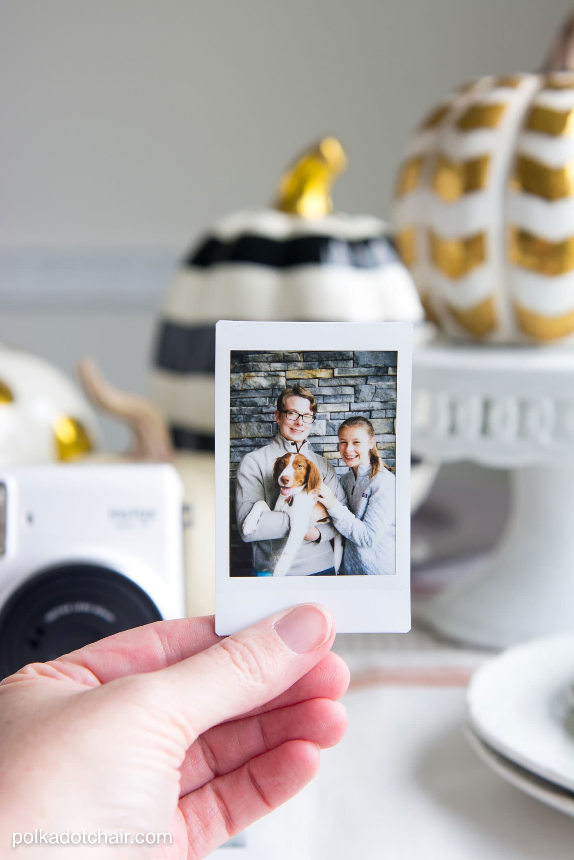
Tell me how far into the scene the instant film photo located at column 313, row 471 sits, measured from the camera. Answer in cm. Tell me briefly. -> About 32.9 centimeters.
Tell me the distance between the camera and the spot at pixel column 466, row 434. Answer in cm. Tell me briefly. -> Close to 45.6 centimeters.
Estimate how far from the lens the spot at pixel column 539, row 227 is. Answer in cm. Tell me briefly. -> I'd estimate 45.6 centimeters.
